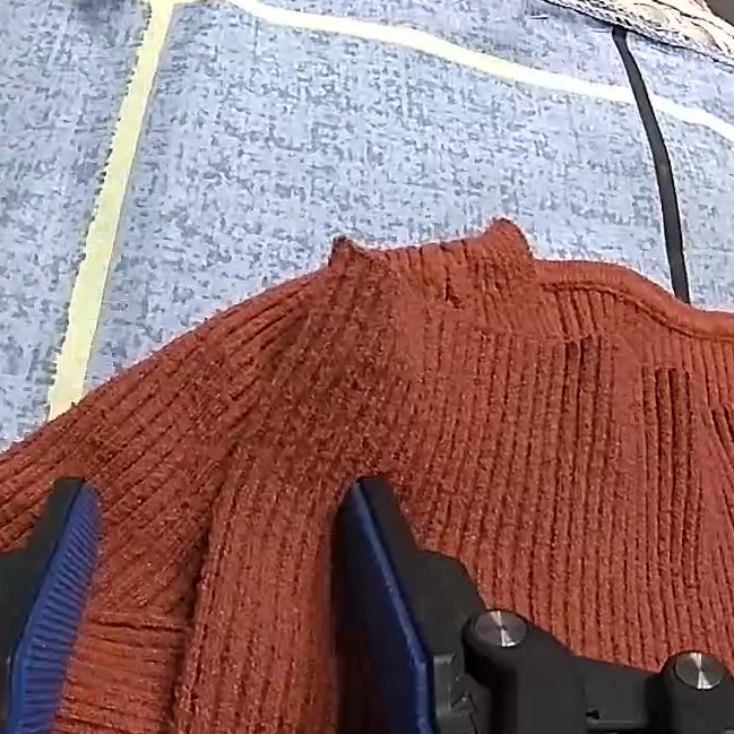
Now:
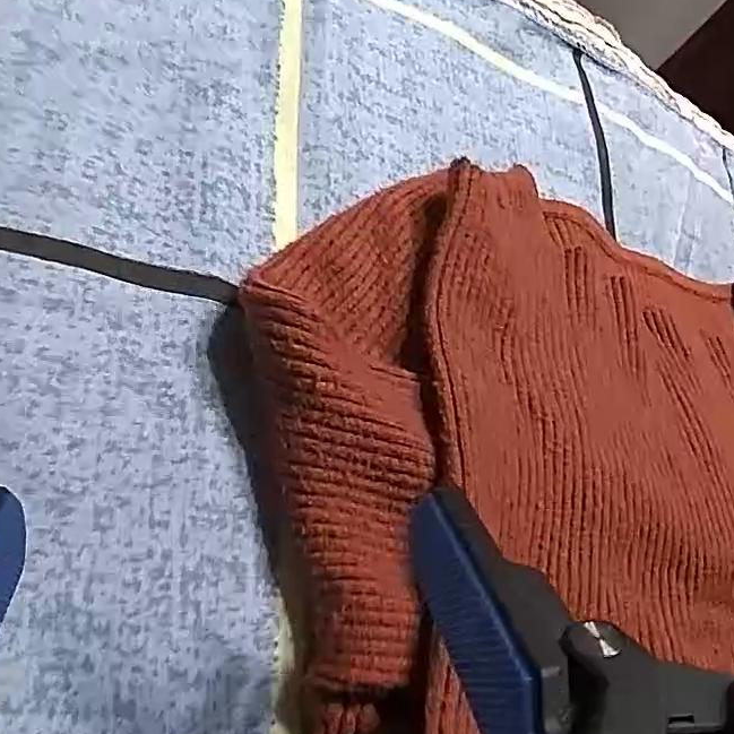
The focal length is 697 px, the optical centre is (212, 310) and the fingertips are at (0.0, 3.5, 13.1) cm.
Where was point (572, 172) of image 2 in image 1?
[615, 208]
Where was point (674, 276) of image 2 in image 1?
out of view
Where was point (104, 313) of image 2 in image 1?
out of view
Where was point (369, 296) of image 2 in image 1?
[165, 489]
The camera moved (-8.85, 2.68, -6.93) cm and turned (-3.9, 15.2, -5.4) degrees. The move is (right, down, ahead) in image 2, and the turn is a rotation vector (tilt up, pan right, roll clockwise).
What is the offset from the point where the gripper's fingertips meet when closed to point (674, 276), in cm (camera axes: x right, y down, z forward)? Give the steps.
Match in image 1: out of view, so can't triangulate
Depth by eye ≈ 27.6 cm
Right of the camera ≈ 21.8 cm
Down from the camera ≈ -1.6 cm
Offset = (right, down, depth) − fingertips = (21.8, -1.6, 27.6) − (0.0, 3.5, 13.1) = (21.8, -5.1, 14.5) cm
Between the fingers? no
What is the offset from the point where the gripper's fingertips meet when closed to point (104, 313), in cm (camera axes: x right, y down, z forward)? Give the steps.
Match in image 1: out of view, so can't triangulate
Depth by eye ≈ 16.3 cm
Right of the camera = (x − centre x) × depth ÷ focal length = (104 − 212) × 16.3 ÷ 697 = -2.5 cm
Down from the camera = (y − centre y) × depth ÷ focal length = (313 − 310) × 16.3 ÷ 697 = 0.1 cm
Offset = (right, down, depth) − fingertips = (-2.5, 0.1, 16.3) − (0.0, 3.5, 13.1) = (-2.5, -3.4, 3.2) cm
Between the fingers? no
